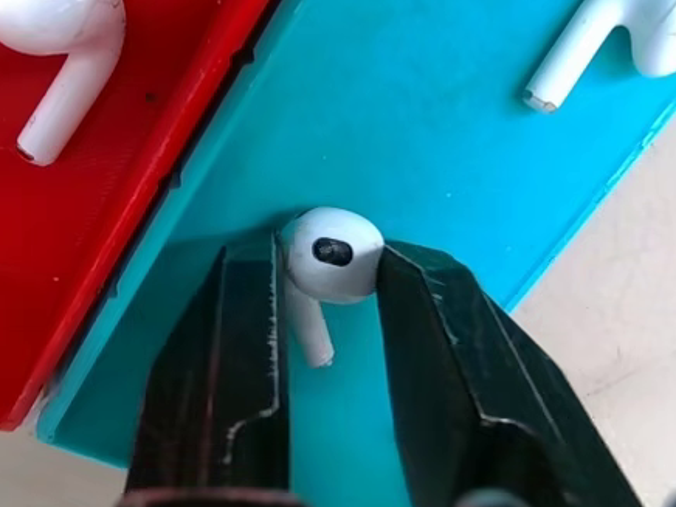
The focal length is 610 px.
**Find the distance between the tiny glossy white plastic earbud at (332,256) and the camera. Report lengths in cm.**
9.3 cm

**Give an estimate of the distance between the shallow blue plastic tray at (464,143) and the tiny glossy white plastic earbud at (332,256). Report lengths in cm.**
3.0 cm

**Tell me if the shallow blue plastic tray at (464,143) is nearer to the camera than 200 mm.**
yes

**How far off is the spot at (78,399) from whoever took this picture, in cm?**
8.7 cm

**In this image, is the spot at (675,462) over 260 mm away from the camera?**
no

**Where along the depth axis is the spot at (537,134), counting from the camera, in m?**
0.105 m

